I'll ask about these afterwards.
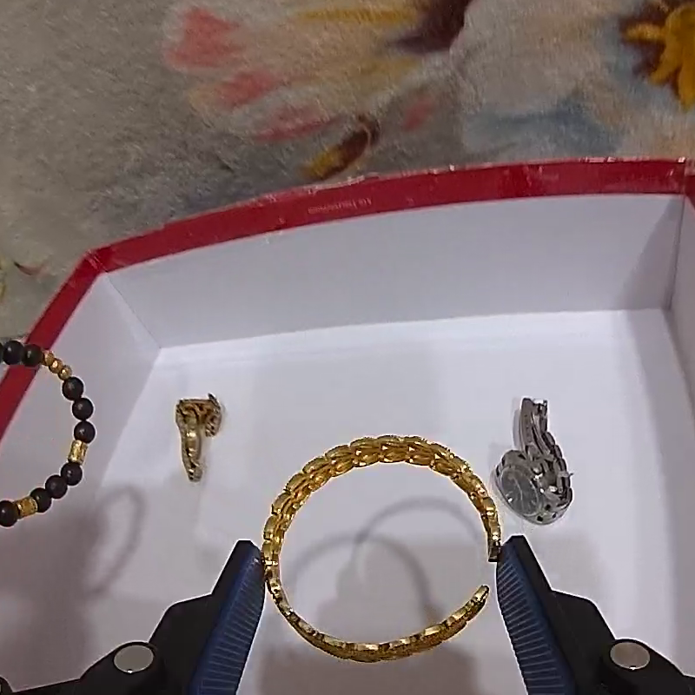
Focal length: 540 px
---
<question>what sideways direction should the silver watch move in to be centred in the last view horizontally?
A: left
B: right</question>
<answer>A</answer>
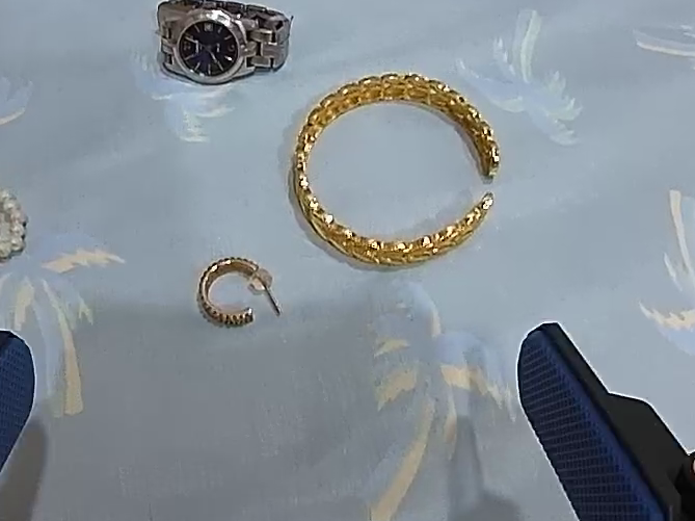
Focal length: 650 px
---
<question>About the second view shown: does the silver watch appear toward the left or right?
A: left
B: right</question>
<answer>A</answer>
